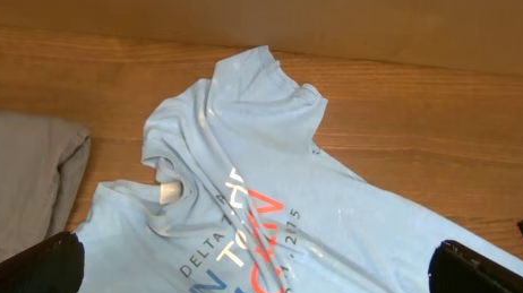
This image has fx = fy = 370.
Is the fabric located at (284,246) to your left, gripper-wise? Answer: No.
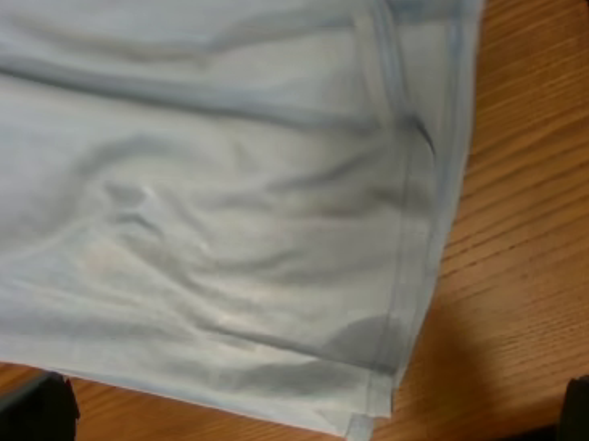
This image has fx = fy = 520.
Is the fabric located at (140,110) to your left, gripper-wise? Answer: Yes.
